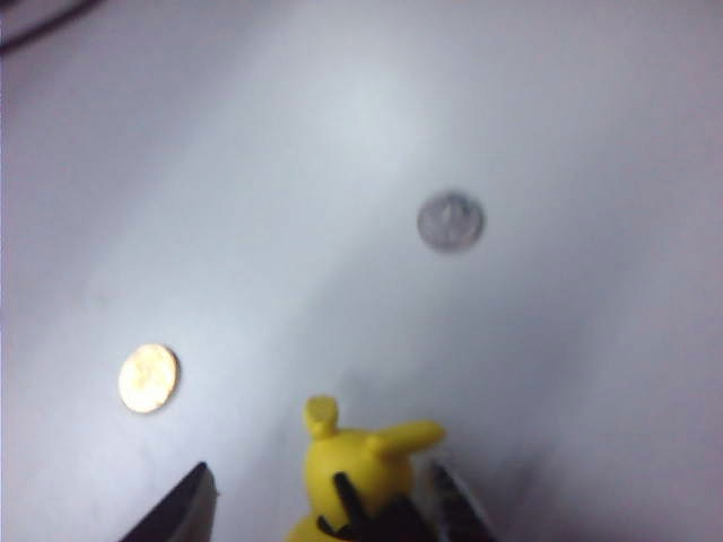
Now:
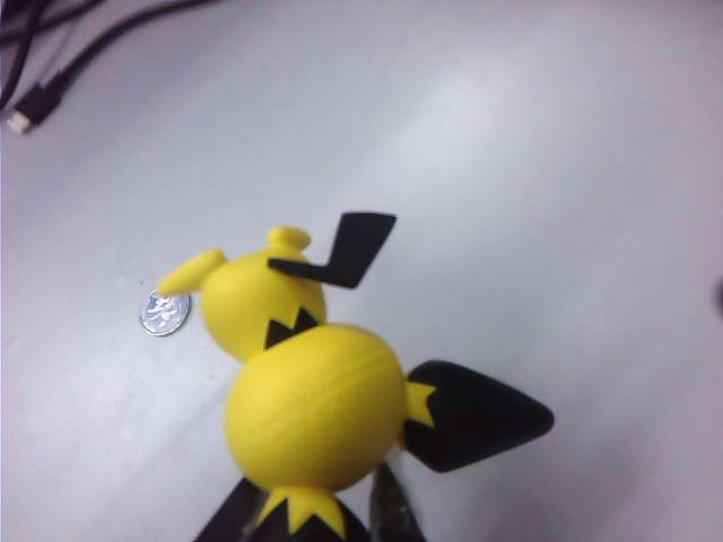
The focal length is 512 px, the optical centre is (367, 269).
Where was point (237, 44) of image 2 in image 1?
[60, 89]
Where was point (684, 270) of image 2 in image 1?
[396, 216]
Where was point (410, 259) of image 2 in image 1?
[184, 247]
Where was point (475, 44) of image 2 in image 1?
[247, 55]
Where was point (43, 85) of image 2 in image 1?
out of view
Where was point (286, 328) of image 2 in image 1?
moved
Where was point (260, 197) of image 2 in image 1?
[67, 216]
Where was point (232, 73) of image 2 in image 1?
[53, 115]
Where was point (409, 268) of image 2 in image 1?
[182, 255]
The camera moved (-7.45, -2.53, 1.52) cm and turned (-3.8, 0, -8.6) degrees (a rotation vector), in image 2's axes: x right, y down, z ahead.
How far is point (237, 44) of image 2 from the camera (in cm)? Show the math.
Same point in image 1: (60, 89)
Lens distortion: small
Corrected for the turn = (60, 89) rotated by (3.8, 0, 8.6) degrees = (85, 4)
Disparity in x = 85 − 237 = -152 px
Pixels from centre = 85 − 367 = -282 px
Depth = (focal length × move right − pixels from centre × move ahead) ÷ disparity = (512 × (-7.45) − (-282) × 1.52) ÷ (-152) = (-3814.4 − (-428.64)) ÷ (-152) = -3385.76 ÷ (-152) = 22.3 cm
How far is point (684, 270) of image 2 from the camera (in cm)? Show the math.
Same point in image 1: (396, 216)
Lens distortion: small
Corrected for the turn = (396, 216) rotated by (3.8, 0, 8.6) degrees = (406, 187)
Disparity in x = 406 − 684 = -278 px
Pixels from centre = 406 − 367 = 39 px
Depth = (focal length × move right − pixels from centre × move ahead) ÷ disparity = (512 × (-7.45) − 39 × 1.52) ÷ (-278) = (-3814.4 − 59.28) ÷ (-278) = -3873.68 ÷ (-278) = 13.9 cm
